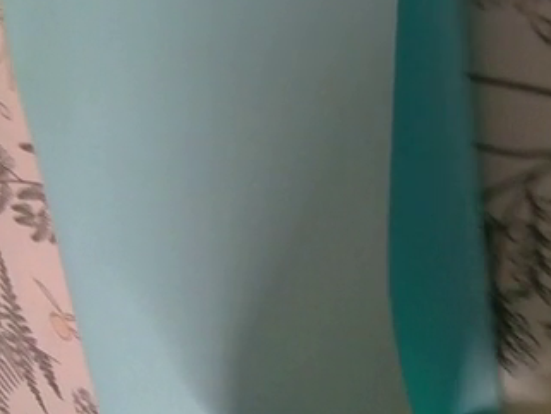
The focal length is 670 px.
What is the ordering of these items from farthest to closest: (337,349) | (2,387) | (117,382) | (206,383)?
1. (2,387)
2. (117,382)
3. (206,383)
4. (337,349)

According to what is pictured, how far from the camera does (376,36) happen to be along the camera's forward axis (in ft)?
0.25

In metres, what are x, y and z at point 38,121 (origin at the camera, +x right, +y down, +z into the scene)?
(-0.049, -0.018, 0.140)

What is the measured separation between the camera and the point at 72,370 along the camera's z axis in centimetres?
18.1

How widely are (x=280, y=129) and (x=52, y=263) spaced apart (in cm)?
9.2

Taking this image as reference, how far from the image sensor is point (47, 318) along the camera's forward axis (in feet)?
0.59

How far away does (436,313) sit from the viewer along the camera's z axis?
0.283 ft

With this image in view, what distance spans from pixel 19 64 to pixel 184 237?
52mm

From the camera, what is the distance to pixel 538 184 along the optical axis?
7.0 cm

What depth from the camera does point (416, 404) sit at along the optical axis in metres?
0.10

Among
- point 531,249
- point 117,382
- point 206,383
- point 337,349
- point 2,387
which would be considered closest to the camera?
point 531,249

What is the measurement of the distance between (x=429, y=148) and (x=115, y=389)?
0.12 meters

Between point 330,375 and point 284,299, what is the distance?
1.4 centimetres

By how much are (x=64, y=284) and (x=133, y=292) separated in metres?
0.03

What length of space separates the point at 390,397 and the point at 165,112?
5.7cm

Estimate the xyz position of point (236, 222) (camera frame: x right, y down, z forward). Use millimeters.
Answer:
(-6, 2, 108)

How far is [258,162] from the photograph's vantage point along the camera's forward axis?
3.90 inches

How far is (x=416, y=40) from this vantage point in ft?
0.24

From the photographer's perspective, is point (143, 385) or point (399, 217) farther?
point (143, 385)

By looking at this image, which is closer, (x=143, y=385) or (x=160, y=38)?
(x=160, y=38)

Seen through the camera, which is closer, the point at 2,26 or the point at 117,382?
the point at 2,26

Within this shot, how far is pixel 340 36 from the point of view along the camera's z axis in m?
0.08

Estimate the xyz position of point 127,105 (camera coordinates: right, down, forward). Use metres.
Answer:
(-0.025, -0.017, 0.116)
